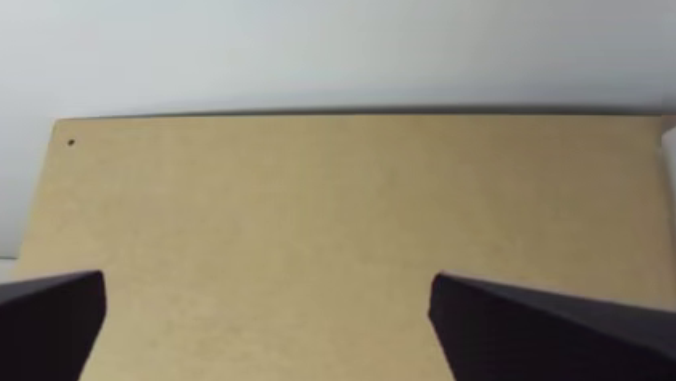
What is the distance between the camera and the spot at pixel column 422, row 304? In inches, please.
about 16 in

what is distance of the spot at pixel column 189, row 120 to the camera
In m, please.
about 0.49 m

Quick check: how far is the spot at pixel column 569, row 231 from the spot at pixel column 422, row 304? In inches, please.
about 6 in

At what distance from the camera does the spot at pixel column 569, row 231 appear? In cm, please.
about 44 cm

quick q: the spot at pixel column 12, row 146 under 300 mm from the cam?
no

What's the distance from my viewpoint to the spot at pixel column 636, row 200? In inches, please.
about 18 in

